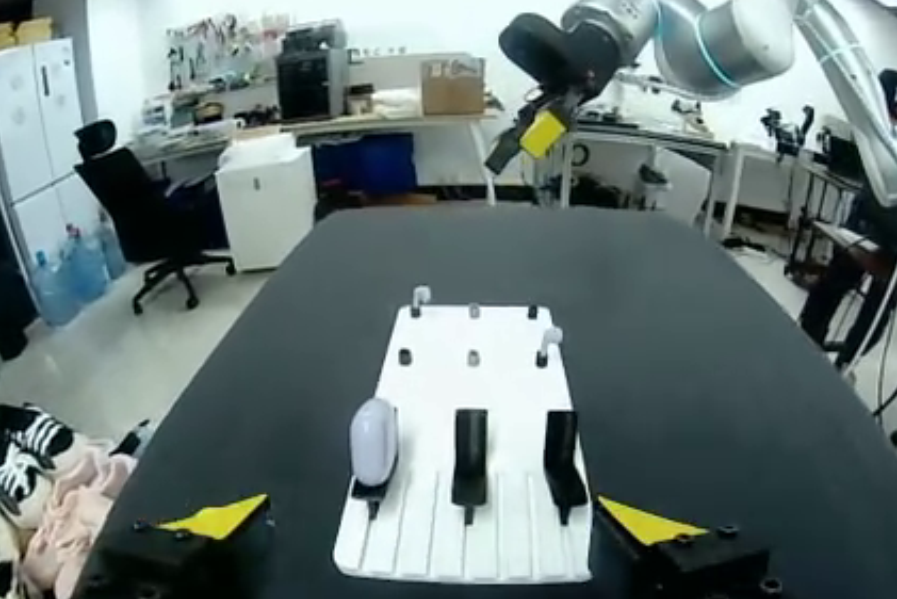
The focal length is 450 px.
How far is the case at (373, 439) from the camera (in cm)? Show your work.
Physical size ≈ 5.5 cm
Edge pixels: (373, 397), (373, 487)
Size in the image = 487 − 397 = 90 px
Depth = focal length × physical size / size in the image = 450 × 5.5 / 90 = 27.5 cm
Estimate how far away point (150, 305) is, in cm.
219.1
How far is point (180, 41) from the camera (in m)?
2.582
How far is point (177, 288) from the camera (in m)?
2.323
